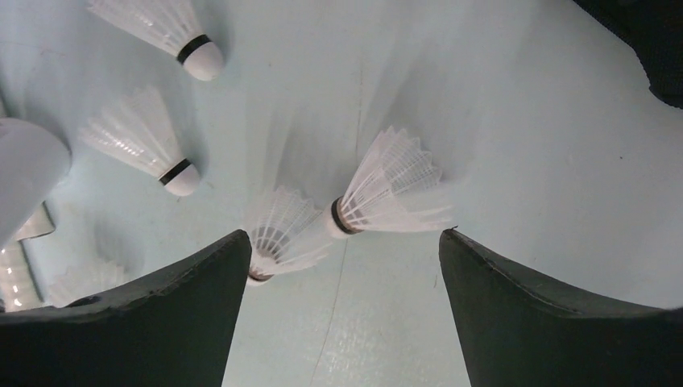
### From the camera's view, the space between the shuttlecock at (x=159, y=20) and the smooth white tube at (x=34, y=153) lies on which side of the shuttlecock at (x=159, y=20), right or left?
Left.

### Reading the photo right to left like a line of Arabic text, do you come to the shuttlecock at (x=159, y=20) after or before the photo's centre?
After.

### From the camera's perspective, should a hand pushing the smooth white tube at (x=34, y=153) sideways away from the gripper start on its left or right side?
Right.

